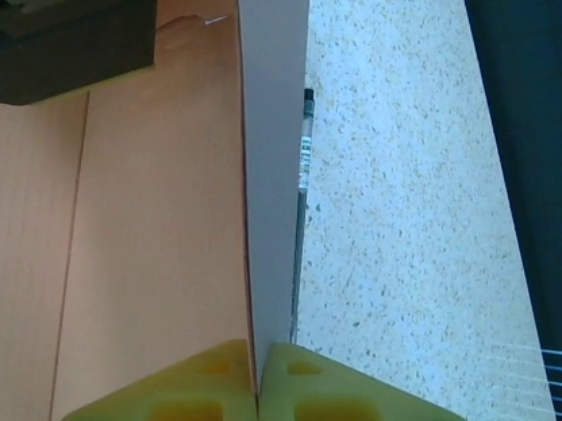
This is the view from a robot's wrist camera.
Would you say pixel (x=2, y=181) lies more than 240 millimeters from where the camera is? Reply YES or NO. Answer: NO
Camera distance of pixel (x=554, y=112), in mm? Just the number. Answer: 452
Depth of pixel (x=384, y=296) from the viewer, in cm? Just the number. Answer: 32.7
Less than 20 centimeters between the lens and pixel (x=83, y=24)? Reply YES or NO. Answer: YES
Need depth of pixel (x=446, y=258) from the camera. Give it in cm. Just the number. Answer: 38.9
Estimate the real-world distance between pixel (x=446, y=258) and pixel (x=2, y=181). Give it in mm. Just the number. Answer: 309
